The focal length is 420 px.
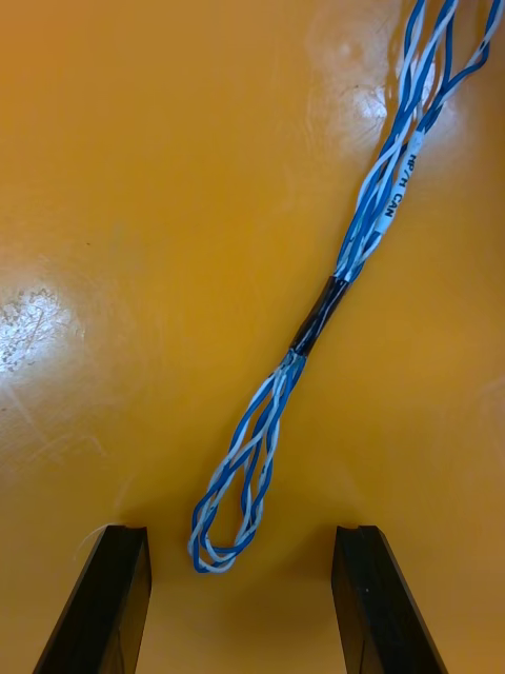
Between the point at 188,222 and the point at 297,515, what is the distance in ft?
0.245

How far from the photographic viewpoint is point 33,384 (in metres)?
0.096

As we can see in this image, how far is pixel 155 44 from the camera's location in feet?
0.277

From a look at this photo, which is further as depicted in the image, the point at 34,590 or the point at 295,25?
the point at 34,590

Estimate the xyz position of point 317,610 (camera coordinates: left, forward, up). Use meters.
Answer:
(-0.019, 0.108, -0.072)

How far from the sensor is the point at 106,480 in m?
0.101

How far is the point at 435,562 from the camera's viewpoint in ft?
0.347

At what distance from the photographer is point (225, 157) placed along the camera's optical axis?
8.8cm

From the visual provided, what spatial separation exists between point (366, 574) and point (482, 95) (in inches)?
4.06

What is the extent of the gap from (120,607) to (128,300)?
61mm

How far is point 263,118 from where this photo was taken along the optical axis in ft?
0.285

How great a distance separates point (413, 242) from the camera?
0.092 metres

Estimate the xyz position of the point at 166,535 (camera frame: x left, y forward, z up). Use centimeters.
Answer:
(1.9, 10.3, -5.0)

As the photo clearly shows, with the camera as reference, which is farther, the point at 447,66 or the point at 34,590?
the point at 34,590

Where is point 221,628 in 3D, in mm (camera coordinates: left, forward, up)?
(6, 109, -77)

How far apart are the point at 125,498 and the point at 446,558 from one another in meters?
0.083

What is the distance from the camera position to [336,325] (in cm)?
9.5

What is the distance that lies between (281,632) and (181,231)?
0.106 m

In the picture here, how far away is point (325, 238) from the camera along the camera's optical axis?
0.091 metres

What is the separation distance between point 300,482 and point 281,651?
0.050 metres
